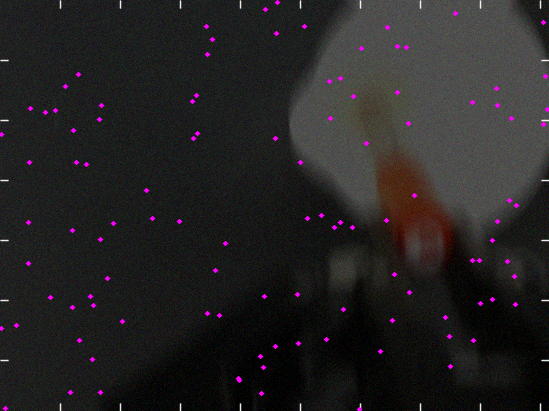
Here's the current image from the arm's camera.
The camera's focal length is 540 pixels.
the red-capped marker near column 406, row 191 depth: 157 millimetres.
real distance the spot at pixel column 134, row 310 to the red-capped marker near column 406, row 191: 161 millimetres.
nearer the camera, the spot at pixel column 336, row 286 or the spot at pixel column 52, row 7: The spot at pixel column 336, row 286.
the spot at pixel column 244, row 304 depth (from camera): 116 millimetres.
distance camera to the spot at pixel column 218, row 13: 266 millimetres.
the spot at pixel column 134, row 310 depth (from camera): 266 millimetres.
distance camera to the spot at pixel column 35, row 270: 255 millimetres.
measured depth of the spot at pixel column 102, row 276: 262 millimetres.
